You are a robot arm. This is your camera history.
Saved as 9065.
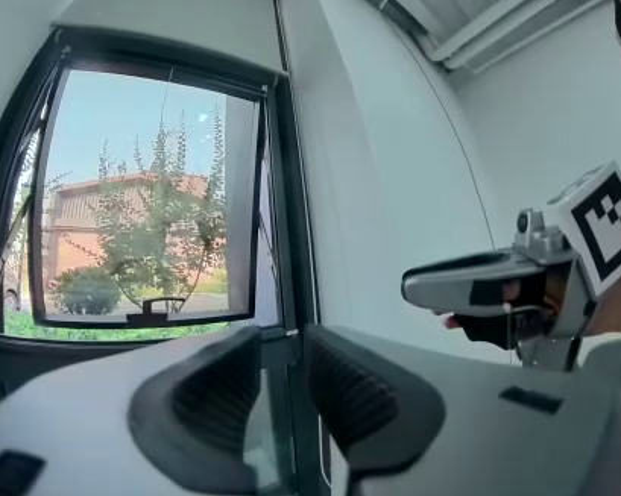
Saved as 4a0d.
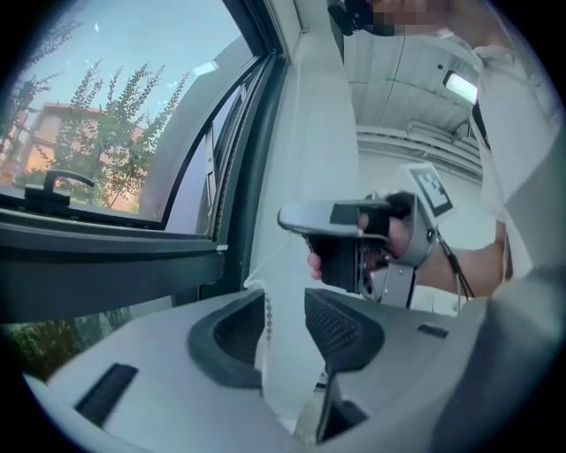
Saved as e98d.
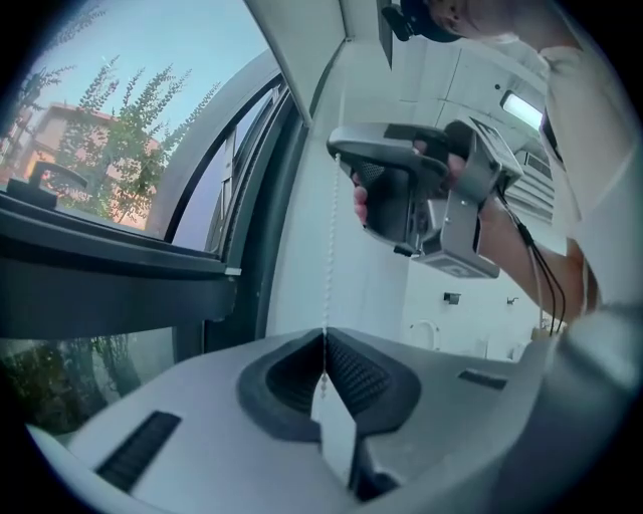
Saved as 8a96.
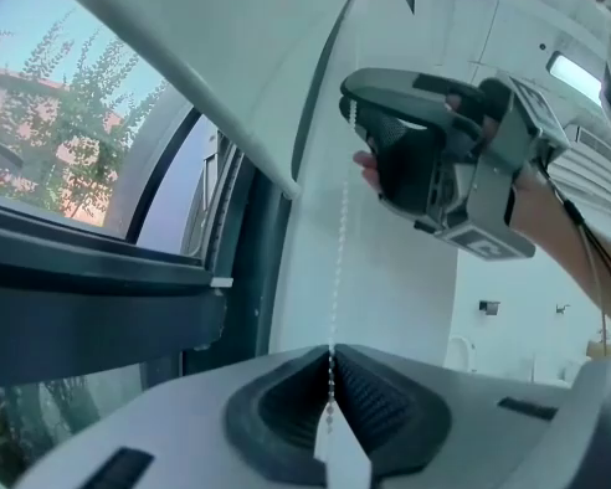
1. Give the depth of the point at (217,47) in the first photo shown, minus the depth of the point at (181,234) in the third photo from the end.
295 mm
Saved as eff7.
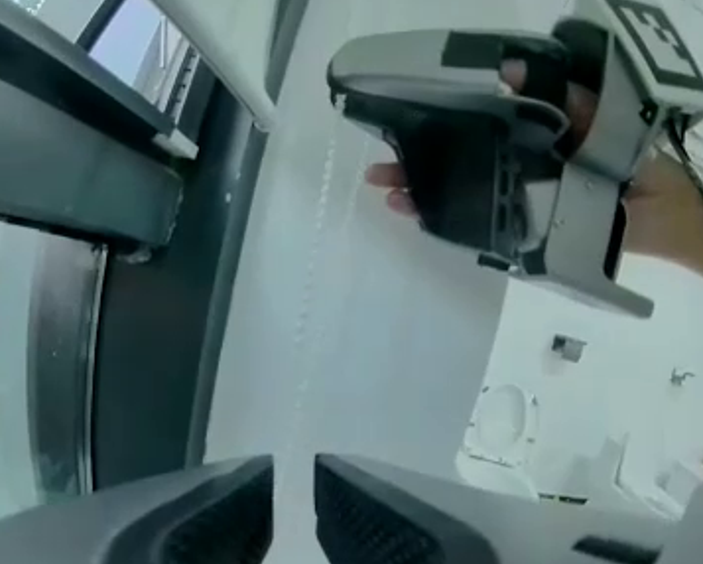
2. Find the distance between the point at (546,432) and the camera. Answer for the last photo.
Approx. 1614 mm
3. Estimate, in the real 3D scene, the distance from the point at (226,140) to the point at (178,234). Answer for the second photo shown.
Approx. 295 mm
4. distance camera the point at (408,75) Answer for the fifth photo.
Approx. 119 mm
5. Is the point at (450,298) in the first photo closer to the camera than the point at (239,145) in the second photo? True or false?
True
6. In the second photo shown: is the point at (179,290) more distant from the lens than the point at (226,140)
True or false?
False
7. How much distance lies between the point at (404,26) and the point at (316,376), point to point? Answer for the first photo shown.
Approx. 2134 mm
